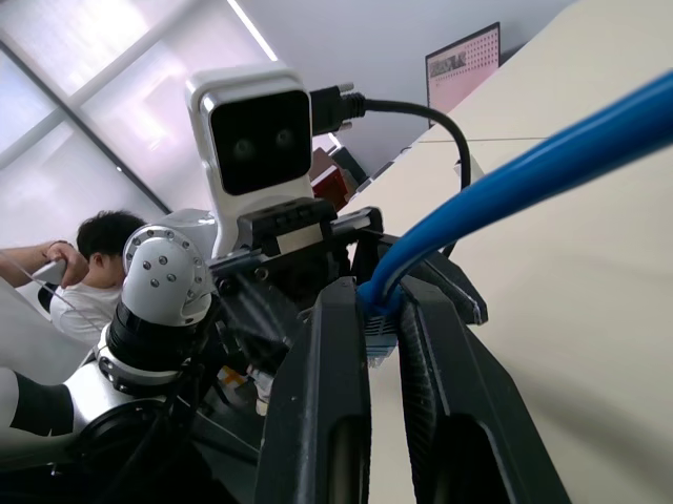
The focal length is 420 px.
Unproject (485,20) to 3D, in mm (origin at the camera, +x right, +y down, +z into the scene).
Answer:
(344, -528, 915)

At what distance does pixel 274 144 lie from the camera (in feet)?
0.541

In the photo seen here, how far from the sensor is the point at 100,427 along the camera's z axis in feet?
0.875

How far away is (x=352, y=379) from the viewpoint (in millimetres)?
61

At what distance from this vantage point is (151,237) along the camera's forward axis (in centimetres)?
24.6

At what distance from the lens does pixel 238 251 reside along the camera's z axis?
165 millimetres

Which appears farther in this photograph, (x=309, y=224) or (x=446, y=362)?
(x=309, y=224)

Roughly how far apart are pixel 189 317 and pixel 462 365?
0.233m

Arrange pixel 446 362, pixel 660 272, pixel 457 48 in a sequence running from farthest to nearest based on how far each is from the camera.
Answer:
pixel 457 48 → pixel 660 272 → pixel 446 362

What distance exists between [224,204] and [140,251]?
101 mm

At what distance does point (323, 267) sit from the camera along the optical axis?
0.560 ft

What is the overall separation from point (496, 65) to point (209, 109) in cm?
88.3

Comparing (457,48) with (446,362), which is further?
(457,48)

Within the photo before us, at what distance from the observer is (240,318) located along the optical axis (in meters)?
0.137

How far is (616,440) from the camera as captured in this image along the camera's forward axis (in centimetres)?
18.4

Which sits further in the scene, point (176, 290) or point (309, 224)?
point (176, 290)

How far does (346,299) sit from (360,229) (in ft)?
0.327

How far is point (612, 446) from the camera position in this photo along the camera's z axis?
7.19 inches

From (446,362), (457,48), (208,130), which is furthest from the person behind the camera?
(457,48)

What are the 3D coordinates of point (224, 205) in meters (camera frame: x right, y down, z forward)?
(-0.045, -0.021, 0.173)

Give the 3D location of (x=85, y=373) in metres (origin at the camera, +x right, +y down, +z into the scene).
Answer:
(-0.174, 0.084, 0.288)

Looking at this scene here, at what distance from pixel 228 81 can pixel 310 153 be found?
44 mm

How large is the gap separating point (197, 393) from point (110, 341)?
0.075 meters
